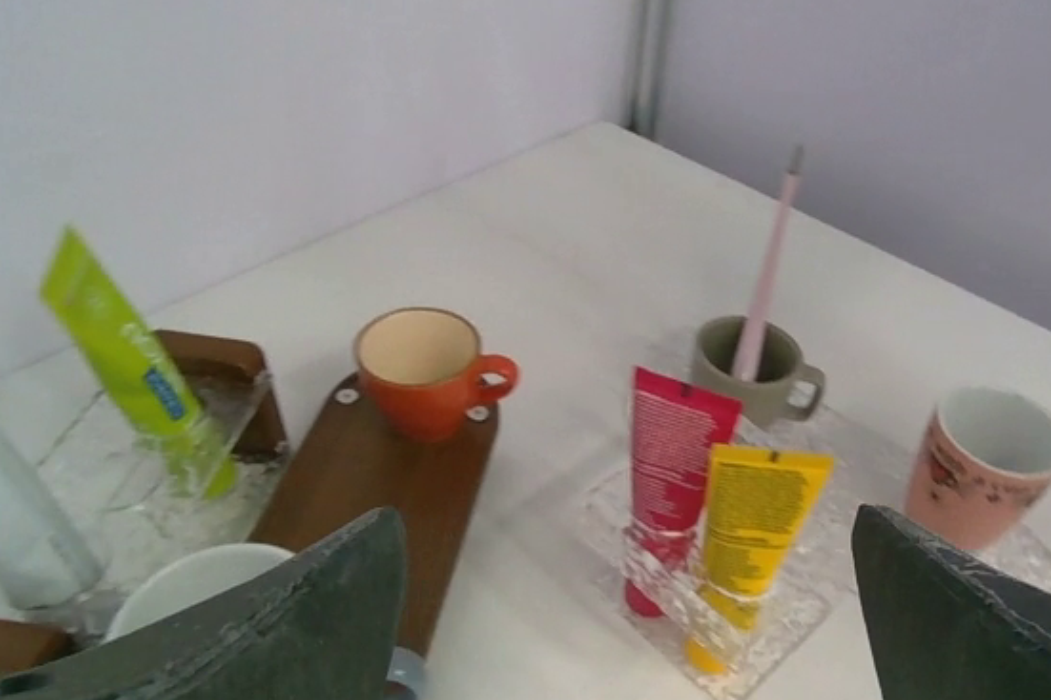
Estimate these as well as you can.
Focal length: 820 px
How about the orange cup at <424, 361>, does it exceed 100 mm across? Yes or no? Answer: No
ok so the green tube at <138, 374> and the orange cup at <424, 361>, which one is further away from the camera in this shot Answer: The orange cup
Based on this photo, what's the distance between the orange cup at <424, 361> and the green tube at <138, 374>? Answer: 135 mm
